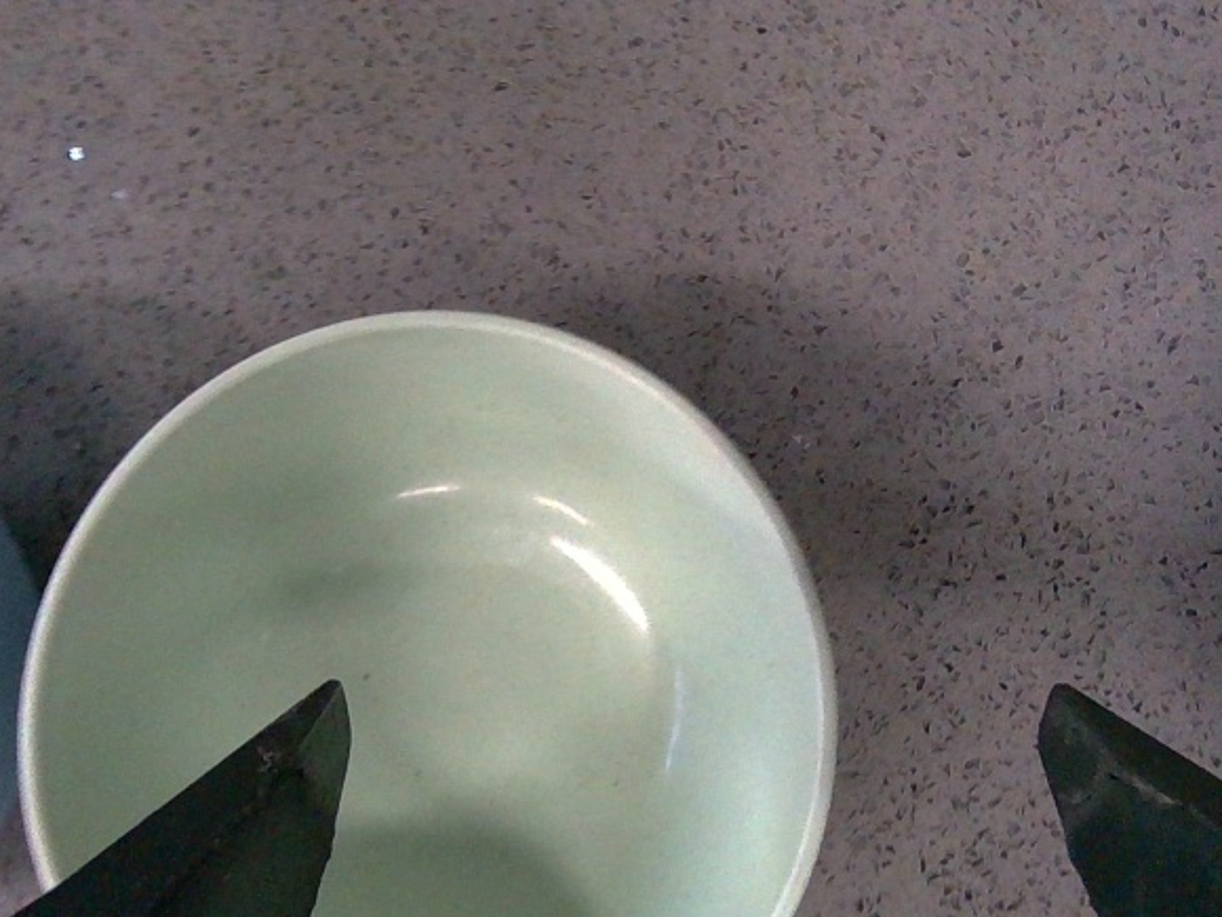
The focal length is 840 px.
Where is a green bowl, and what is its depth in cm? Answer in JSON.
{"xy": [456, 515], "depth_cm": 17.6}
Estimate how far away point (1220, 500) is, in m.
0.18
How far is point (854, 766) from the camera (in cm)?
17.7
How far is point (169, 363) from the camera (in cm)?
19.4
